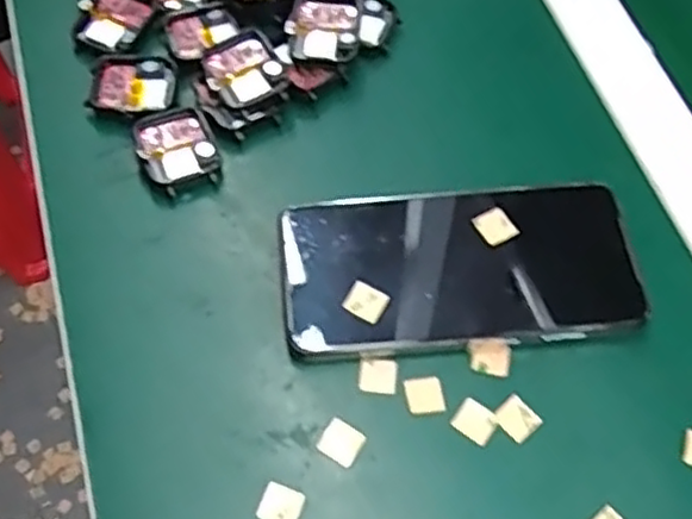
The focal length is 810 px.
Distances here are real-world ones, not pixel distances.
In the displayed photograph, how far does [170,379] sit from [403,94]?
200 mm

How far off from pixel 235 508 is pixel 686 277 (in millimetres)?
235

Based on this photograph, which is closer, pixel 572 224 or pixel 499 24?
pixel 572 224

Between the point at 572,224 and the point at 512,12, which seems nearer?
the point at 572,224

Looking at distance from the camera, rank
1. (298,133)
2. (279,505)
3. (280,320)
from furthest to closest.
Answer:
1. (298,133)
2. (280,320)
3. (279,505)

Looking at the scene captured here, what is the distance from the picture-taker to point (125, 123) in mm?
414

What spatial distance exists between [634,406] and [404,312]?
109 millimetres

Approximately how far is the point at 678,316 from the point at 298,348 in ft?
0.58

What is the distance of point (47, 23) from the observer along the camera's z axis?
449 millimetres

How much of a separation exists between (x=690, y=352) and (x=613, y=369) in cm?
3.7

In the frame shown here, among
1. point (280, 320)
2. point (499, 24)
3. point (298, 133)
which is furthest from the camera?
point (499, 24)

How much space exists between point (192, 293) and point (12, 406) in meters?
0.81

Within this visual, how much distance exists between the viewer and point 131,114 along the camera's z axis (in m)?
0.41

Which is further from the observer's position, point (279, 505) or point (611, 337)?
point (611, 337)

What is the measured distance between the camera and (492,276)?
37.5cm

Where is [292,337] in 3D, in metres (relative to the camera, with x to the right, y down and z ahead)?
(-0.024, 0.035, 0.360)

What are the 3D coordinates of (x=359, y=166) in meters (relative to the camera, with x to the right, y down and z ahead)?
(0.007, -0.049, 0.421)

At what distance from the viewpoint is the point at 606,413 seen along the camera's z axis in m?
0.36

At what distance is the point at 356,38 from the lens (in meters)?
0.43

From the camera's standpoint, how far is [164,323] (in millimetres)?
367

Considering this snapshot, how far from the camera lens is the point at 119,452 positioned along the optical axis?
33.3cm

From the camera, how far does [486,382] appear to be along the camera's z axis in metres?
0.36

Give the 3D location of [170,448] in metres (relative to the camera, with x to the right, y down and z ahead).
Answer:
(-0.074, 0.080, 0.338)
